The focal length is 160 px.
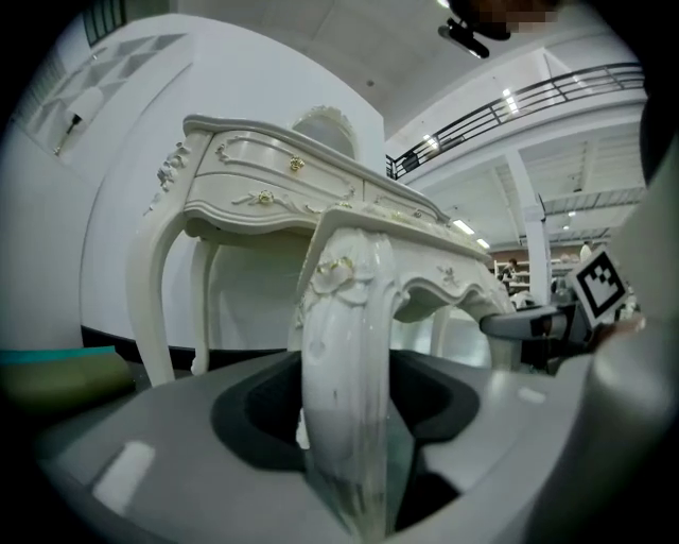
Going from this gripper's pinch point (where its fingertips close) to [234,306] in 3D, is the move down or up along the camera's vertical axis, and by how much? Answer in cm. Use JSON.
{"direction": "down", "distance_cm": 9.0}

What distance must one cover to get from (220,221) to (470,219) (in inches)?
209.84

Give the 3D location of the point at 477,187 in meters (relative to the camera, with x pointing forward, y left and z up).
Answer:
(2.418, -2.666, 1.679)

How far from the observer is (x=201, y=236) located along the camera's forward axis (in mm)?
397

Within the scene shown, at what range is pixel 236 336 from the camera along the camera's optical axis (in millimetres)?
571

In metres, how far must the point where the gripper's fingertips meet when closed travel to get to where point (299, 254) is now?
0.595

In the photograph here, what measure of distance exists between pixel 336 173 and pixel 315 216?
0.475ft

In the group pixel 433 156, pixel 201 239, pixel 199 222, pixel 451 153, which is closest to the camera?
pixel 199 222

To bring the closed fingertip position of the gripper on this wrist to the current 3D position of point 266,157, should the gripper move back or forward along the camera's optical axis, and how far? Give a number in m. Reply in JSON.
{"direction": "forward", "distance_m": 0.155}

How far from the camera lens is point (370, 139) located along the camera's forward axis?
3.259ft

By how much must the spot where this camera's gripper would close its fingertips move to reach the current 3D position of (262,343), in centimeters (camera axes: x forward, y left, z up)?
(51.6, 36.9, -26.6)

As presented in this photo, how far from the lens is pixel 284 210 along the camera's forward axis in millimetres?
294

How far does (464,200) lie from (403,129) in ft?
8.587

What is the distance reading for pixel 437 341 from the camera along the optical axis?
592 millimetres

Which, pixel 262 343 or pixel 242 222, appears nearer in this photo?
pixel 242 222

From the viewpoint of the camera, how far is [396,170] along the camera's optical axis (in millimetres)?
3440

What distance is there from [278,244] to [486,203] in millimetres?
4444

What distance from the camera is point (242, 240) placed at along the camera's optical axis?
1.762ft

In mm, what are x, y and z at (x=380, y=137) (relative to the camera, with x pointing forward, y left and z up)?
(1079, -298, 1110)

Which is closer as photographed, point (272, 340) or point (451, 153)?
point (272, 340)

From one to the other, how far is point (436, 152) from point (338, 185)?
3.655 m

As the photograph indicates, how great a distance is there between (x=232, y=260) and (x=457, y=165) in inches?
128.27

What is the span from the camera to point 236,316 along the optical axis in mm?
574

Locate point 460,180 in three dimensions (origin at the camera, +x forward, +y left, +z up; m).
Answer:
(2.290, -2.119, 1.663)

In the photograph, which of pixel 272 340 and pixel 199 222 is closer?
pixel 199 222

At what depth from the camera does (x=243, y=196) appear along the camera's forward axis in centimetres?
24.4

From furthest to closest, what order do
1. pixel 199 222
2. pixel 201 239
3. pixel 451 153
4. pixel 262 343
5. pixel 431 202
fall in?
pixel 451 153, pixel 262 343, pixel 431 202, pixel 201 239, pixel 199 222
